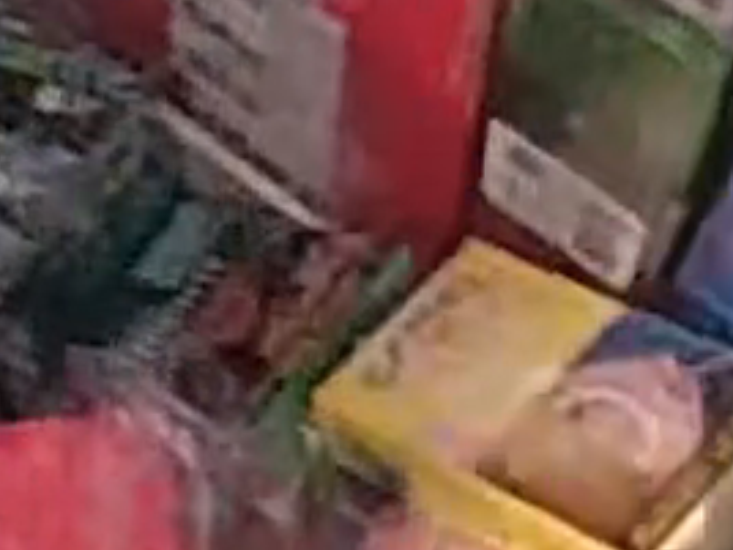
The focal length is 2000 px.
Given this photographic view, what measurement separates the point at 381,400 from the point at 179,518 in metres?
0.052

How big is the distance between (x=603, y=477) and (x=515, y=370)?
0.034 m

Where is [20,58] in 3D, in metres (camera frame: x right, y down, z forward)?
(-0.082, -0.051, 0.474)

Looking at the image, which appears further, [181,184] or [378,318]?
[181,184]

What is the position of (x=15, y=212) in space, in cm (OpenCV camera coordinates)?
(-8.2, -1.5, 46.7)

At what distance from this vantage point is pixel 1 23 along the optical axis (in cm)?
48.9

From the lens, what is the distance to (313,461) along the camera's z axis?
435 mm

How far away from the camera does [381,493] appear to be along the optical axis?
436 mm

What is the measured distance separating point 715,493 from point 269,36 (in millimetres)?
158

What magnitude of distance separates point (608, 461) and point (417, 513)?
48 millimetres

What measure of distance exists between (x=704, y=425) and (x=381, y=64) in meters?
0.107

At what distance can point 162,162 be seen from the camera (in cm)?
52.7

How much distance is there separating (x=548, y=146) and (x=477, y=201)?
1.49 inches

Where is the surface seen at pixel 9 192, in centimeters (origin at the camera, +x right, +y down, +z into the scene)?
(-8.4, -1.9, 46.7)

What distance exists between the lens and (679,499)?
391 millimetres

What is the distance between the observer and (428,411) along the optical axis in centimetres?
42.4

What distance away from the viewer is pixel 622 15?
38.0 centimetres

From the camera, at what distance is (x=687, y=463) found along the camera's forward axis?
398mm

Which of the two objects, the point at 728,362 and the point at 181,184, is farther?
the point at 181,184

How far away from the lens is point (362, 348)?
44.0cm
